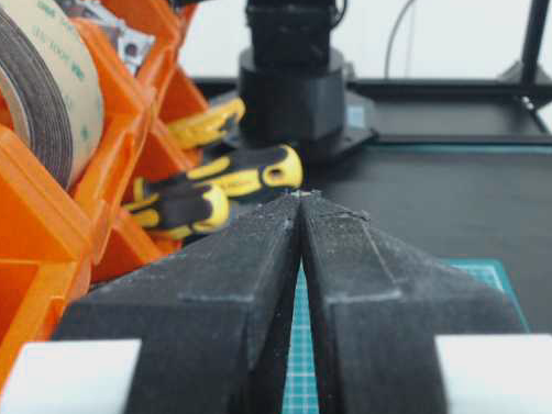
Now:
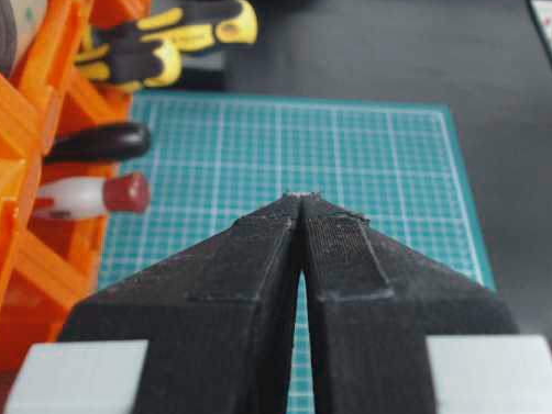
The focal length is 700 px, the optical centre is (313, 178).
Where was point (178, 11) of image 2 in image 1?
[226, 160]
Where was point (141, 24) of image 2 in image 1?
[190, 174]
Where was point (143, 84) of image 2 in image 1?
[192, 229]
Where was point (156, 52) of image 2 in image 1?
[205, 195]
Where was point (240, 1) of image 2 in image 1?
[285, 148]
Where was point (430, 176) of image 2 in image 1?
hidden
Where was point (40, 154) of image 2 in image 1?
[90, 261]
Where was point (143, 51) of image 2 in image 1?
[192, 195]
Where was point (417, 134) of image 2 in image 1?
hidden
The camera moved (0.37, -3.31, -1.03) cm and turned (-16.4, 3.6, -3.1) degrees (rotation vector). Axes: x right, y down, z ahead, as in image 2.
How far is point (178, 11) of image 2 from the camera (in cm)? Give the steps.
In image 1: (226, 160)
Lens distortion: small
Corrected for the turn = (226, 160) rotated by (16.4, -3.6, 3.1) degrees = (182, -55)
Parallax in y = -55 - 11 = -66 px
Pixels from centre = -55 - 178 = -233 px
Depth = (focal length * move down - pixels from centre * move ahead) / parallax = (700 * (-3.31) - (-233) * (-1.03)) / (-66) = (-2317 - 239.99) / (-66) = -2556.99 / (-66) = 38.7 cm
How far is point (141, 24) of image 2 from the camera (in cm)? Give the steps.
In image 1: (190, 174)
Lens distortion: small
Corrected for the turn = (190, 174) rotated by (16.4, -3.6, 3.1) degrees = (143, -42)
Parallax in y = -42 - 24 = -66 px
Pixels from centre = -42 - 178 = -220 px
Depth = (focal length * move down - pixels from centre * move ahead) / parallax = (700 * (-3.31) - (-220) * (-1.03)) / (-66) = (-2317 - 226.6) / (-66) = -2543.6 / (-66) = 38.5 cm
